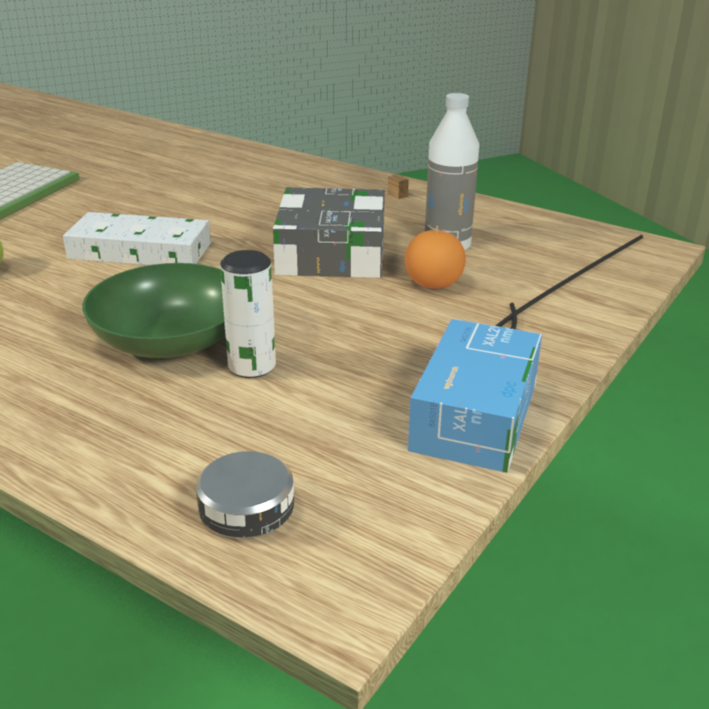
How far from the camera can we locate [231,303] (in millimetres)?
924

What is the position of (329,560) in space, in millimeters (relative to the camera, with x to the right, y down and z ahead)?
(-21, 172, 737)

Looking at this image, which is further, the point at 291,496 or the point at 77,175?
the point at 77,175

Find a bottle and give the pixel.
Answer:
(452, 172)

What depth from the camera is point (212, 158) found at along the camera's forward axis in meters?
1.59

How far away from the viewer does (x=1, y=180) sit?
1.44 metres

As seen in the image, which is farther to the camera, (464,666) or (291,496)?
(464,666)

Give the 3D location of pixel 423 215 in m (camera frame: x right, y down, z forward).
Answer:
(0.107, -0.215, 1.370)

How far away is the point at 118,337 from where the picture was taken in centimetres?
94.8

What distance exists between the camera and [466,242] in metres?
1.26

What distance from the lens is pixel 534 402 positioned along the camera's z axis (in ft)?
3.08

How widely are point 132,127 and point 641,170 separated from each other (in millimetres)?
2469

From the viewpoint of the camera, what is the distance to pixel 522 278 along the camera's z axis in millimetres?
1186

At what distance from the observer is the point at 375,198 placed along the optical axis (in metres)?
1.24

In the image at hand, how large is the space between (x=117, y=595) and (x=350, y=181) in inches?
39.63

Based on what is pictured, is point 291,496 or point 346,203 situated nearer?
point 291,496

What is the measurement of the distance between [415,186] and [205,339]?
63.2 centimetres

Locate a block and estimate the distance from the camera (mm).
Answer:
[398, 186], 1418 mm

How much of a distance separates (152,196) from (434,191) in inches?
19.10
